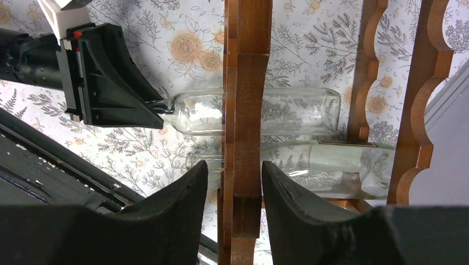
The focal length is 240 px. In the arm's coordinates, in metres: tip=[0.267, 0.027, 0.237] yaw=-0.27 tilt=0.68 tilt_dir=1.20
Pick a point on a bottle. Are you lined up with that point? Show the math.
Bottle: at (300, 111)
Spot straight below the gripper: (235, 164)
Error right in the image ≈ 0.123 m
Error up in the image ≈ 0.007 m
Image right, in the arm's axes = (cos(yaw), sin(yaw)) = (cos(-0.27), sin(-0.27)) = (0.964, -0.267)
Image up, in the arm's axes = (-sin(yaw), cos(yaw)) = (0.267, 0.964)
Move = error right × image right + error up × image up = 0.123 × (0.964, -0.267) + 0.007 × (0.267, 0.964) = (0.120, -0.026) m
Target = tip + move = (0.267, 0.027) + (0.120, -0.026) = (0.387, 0.001) m
Length of the move = √(0.120² + (-0.026)²) = 0.123 m
Lined up (within 0.02 m)? 0.123 ≥ 0.02, so no
